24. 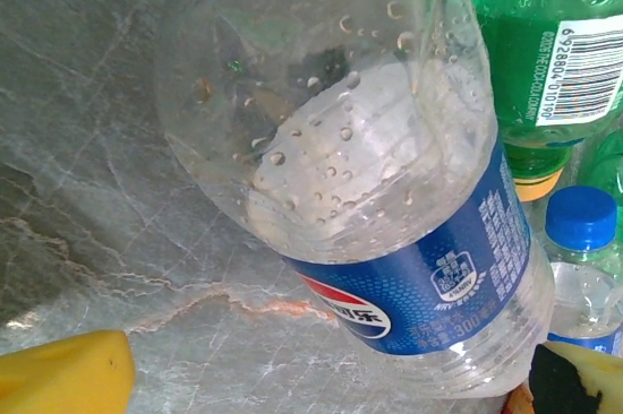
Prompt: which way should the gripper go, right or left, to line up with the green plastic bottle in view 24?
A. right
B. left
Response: A. right

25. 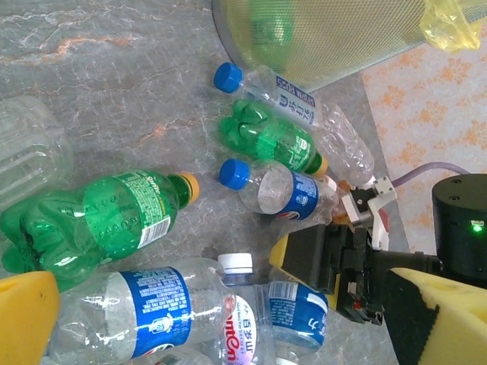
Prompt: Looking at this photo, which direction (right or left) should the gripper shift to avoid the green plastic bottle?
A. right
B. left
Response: A. right

